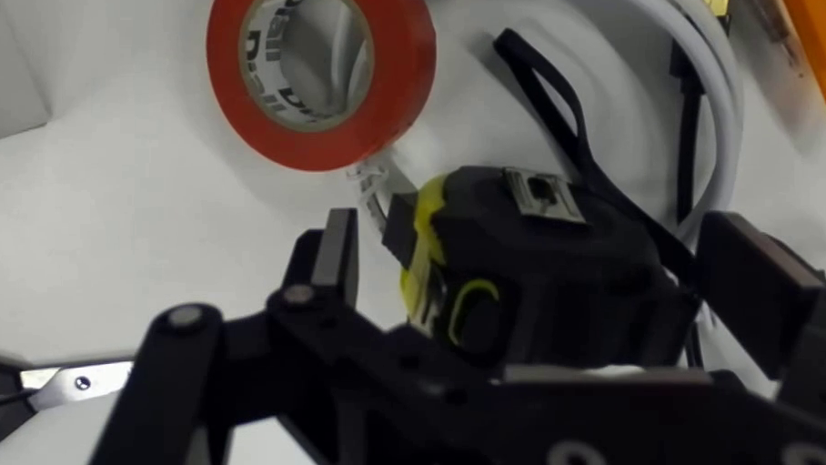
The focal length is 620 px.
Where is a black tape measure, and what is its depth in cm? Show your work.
Position in the image: (538, 286)
Opposite edges: (402, 265), (664, 269)
Size in the image = sqrt((664 - 402)^2 + (269 - 265)^2) = 262 px
Actual size ≈ 6.4 cm
Depth = focal length * actual size / size in the image = 620 * 6.4 / 262 = 15.1 cm
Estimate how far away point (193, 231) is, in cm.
22.2
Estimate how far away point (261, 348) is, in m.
0.109
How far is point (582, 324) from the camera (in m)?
0.143
